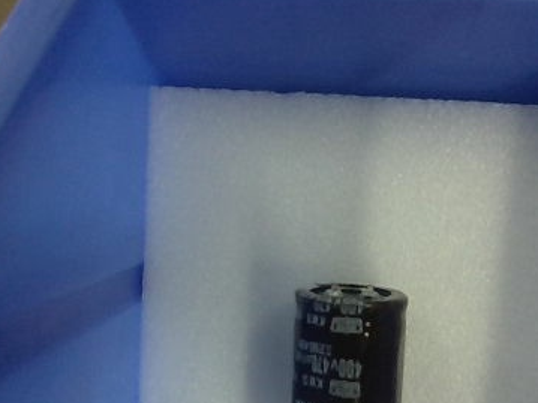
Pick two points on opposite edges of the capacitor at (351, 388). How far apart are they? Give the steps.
Physical size ≈ 2.9 cm
Edges: (292, 387), (400, 390)
Size in the image = sqrt((400 - 292)^2 + (390 - 387)^2) = 108 px
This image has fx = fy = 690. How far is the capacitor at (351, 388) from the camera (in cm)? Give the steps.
Distance = focal length * physical size / size in the image = 690 * 2.9 / 108 = 18.5 cm
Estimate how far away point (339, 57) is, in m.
0.183
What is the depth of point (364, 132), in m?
0.199
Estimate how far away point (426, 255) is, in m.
0.200
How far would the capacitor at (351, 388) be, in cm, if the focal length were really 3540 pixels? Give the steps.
Distance = focal length * physical size / size in the image = 3540 * 2.9 / 108 = 95.1 cm
